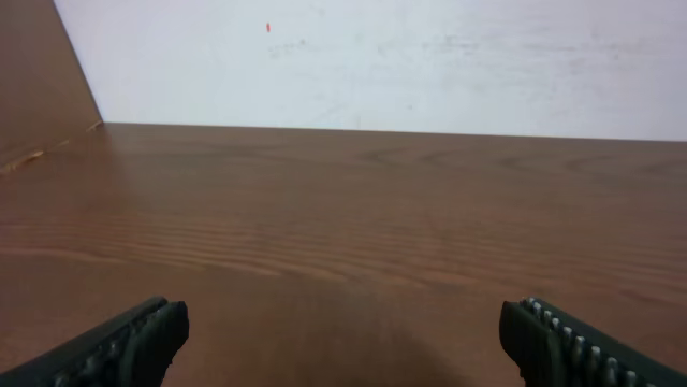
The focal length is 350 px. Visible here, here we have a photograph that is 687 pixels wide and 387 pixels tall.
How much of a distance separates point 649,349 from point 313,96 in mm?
522

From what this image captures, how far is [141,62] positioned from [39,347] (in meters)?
0.492

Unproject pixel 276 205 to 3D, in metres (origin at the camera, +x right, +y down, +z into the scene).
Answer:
(-0.084, 0.015, 0.424)

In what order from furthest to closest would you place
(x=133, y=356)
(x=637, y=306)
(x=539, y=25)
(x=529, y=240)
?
(x=539, y=25) > (x=529, y=240) > (x=637, y=306) > (x=133, y=356)

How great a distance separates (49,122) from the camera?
56.9cm

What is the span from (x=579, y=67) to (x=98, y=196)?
2.320ft

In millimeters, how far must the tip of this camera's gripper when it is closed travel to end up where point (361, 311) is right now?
208

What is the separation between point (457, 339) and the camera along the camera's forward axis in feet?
0.883

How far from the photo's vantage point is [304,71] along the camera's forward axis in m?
0.574

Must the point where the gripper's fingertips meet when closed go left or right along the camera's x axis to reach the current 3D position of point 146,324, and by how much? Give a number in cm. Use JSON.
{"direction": "left", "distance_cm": 4.5}

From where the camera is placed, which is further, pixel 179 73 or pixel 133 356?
pixel 179 73

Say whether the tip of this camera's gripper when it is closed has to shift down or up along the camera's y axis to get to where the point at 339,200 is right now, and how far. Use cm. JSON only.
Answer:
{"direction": "up", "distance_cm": 2.5}

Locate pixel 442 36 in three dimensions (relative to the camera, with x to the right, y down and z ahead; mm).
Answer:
(145, -237, 521)

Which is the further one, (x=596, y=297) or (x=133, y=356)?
(x=596, y=297)

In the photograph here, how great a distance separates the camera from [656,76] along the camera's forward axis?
51.9cm

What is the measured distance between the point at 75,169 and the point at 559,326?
626mm

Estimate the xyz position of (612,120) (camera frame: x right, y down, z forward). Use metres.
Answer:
(0.432, -0.118, 0.560)

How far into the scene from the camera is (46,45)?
0.554 metres

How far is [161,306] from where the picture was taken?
0.088m

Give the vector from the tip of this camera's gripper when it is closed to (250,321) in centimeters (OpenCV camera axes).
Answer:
(-7.7, 7.1, 19.0)

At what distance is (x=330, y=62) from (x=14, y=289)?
0.476 m

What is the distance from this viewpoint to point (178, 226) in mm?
392

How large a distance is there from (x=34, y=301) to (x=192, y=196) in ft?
0.609

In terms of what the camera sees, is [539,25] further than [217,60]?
No

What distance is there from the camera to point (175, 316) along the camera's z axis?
0.314 ft

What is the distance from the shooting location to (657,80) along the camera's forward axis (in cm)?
52.1

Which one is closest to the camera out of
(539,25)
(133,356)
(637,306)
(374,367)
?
(133,356)
